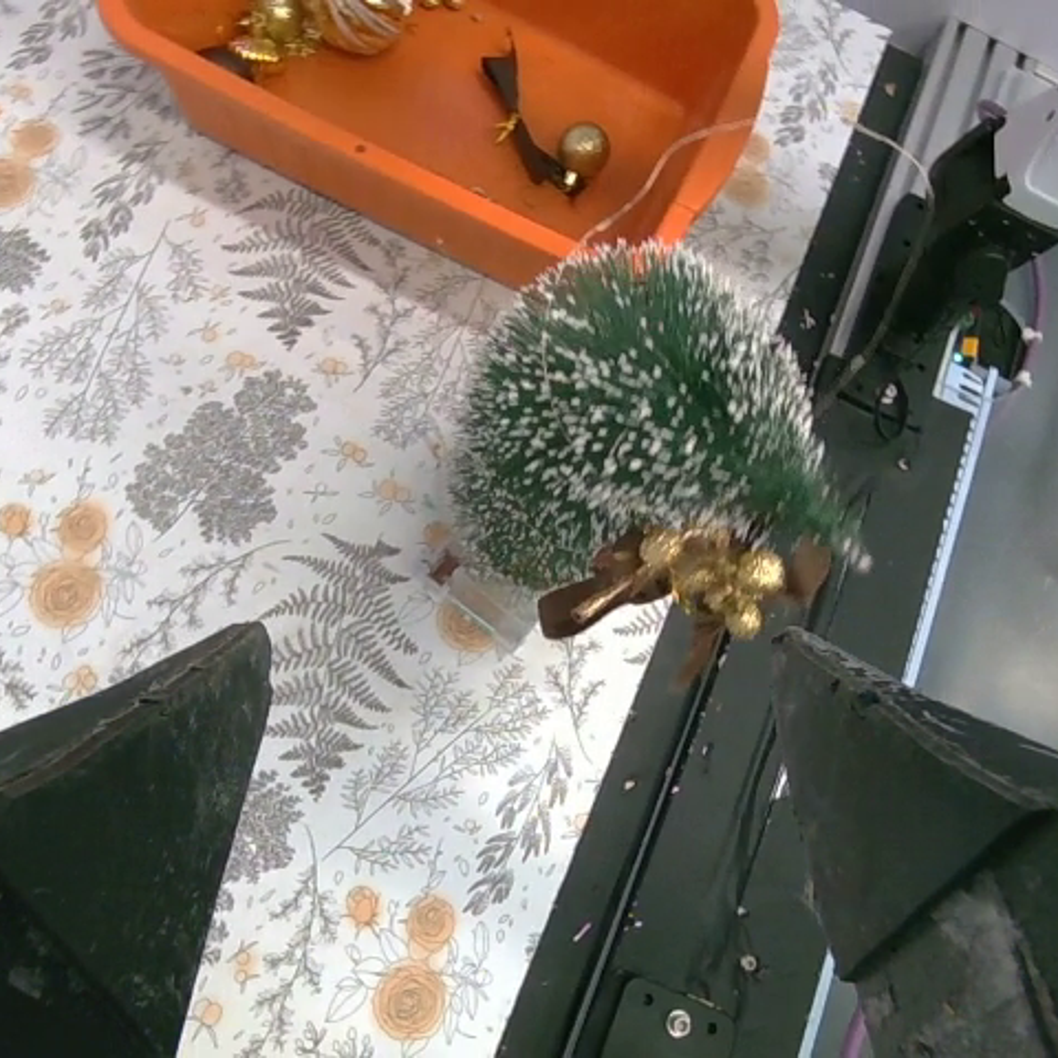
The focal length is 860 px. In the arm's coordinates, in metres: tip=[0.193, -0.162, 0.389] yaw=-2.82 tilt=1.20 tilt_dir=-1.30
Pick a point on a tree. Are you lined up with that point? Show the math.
Tree: pixel (633, 402)
Going straight down, the gripper lands at: (422, 778)
Error right in the picture ≈ 0.034 m
Error up in the picture ≈ 0.072 m
Picture right, in the arm's axes = (cos(yaw), sin(yaw)) = (cos(-2.82), sin(-2.82)) = (-0.949, -0.316)
Picture up, in the arm's axes = (-sin(yaw), cos(yaw)) = (0.316, -0.949)
Move = error right × picture right + error up × picture up = 0.034 × (-0.949, -0.316) + 0.072 × (0.316, -0.949) = (-0.010, -0.079) m
New position = tip + move = (0.193, -0.162) + (-0.010, -0.079) = (0.183, -0.241) m
Distance to move = √((-0.010)² + (-0.079)²) = 0.080 m
Lined up (within 0.02 m)? 0.080 ≥ 0.02, so no
